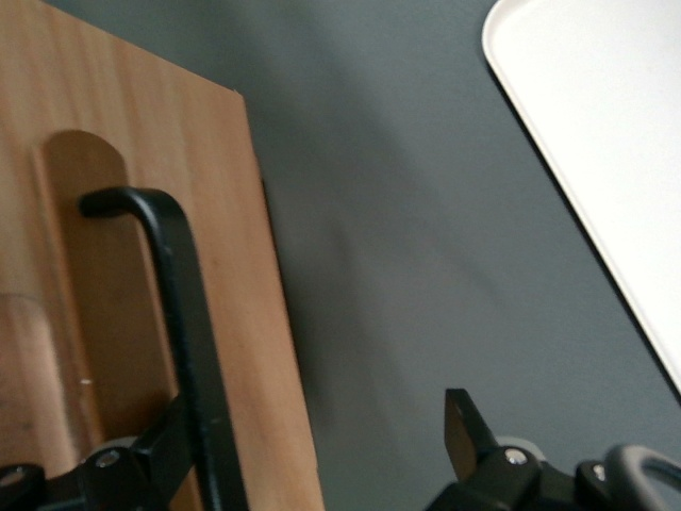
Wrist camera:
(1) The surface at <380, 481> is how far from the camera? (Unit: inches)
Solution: 15.9
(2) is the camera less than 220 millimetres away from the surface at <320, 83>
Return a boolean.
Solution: false
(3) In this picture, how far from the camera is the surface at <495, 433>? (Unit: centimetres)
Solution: 35.8
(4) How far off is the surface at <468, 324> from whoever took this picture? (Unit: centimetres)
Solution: 35.6
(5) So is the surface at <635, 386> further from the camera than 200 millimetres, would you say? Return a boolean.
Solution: true
